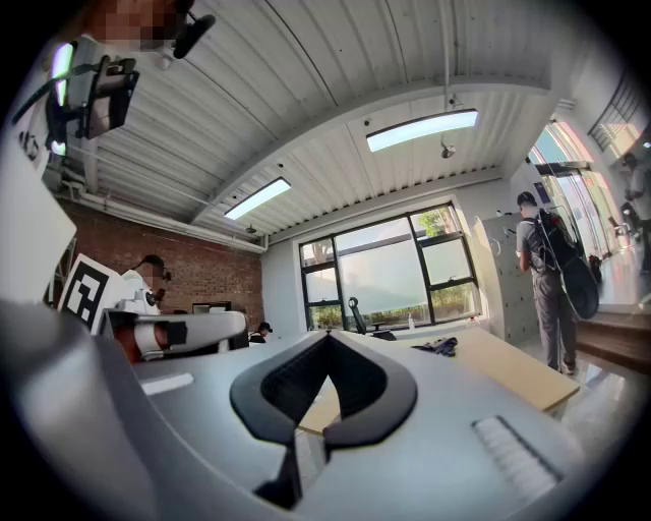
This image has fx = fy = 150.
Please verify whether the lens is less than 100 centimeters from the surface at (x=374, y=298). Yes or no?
No.
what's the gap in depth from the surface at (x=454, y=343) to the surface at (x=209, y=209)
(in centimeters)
It's 126 centimeters deeper.
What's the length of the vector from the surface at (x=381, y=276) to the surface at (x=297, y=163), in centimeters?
Close to 241 centimeters.
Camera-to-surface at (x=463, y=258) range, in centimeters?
About 224 centimeters from the camera.
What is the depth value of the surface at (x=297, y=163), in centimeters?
Roughly 178 centimeters.
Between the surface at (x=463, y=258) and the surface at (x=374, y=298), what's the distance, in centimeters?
About 182 centimeters apart.
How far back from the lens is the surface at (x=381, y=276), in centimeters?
The surface at (x=381, y=276) sits about 288 centimeters away.
